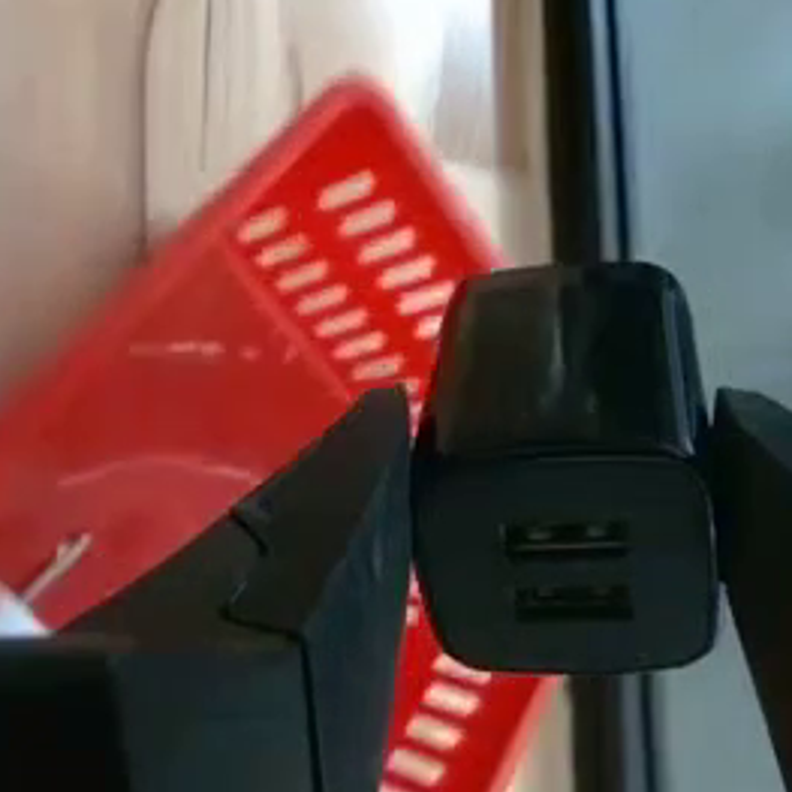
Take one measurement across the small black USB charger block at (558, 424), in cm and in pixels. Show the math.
True span ≈ 4.7 cm
Edge pixels: (550, 265), (573, 677)
Span in the image = √((573 - 550)² + (677 - 265)²) = 413 px
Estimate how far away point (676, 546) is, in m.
0.10
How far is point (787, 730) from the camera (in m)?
0.09
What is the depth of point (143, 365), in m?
0.20
